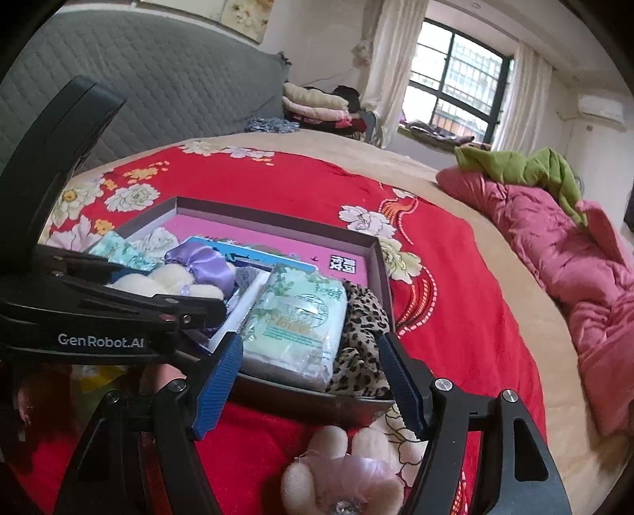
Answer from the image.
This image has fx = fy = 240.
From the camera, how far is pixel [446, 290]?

11.5 in

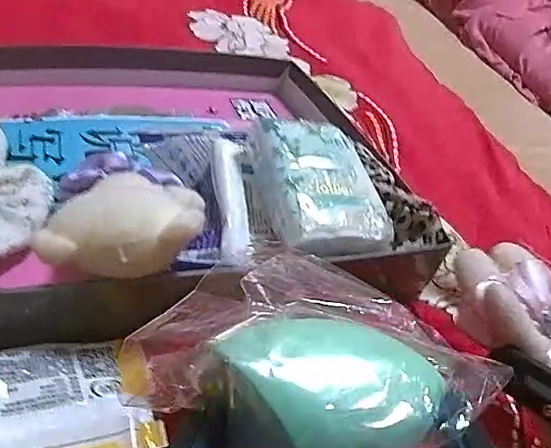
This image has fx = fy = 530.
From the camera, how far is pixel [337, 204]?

9.4 in

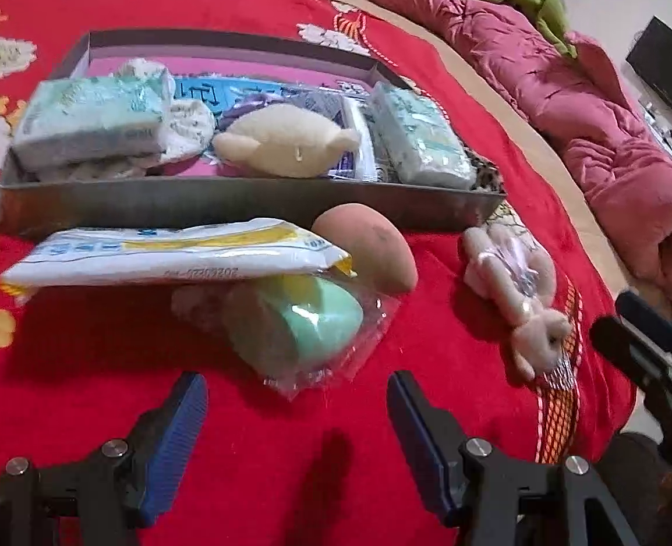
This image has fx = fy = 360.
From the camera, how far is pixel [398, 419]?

4.2 in

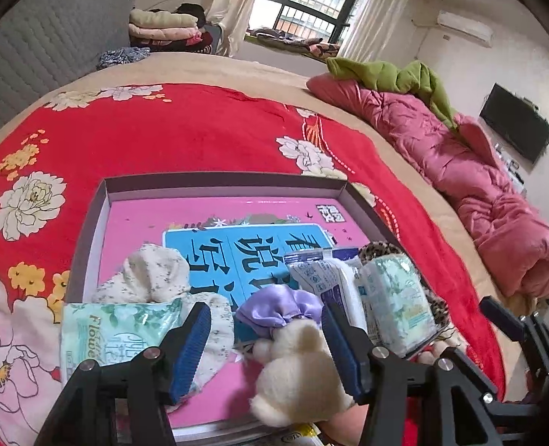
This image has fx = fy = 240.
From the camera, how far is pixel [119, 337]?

3.3 in

